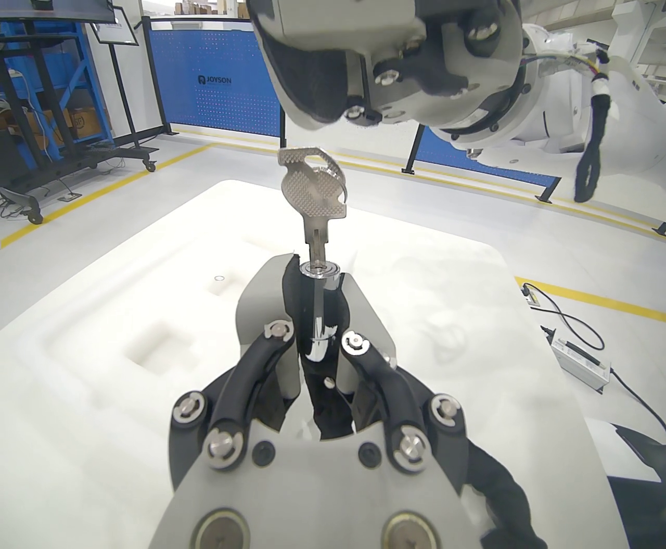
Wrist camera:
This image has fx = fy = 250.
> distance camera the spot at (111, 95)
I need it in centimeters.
217.6 cm
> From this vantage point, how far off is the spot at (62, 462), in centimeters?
15.5 cm
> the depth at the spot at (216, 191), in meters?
0.504 m
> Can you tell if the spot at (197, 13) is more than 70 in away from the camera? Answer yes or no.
yes
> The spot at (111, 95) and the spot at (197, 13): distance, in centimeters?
114.8 cm
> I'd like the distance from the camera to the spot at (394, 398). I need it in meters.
0.073 m
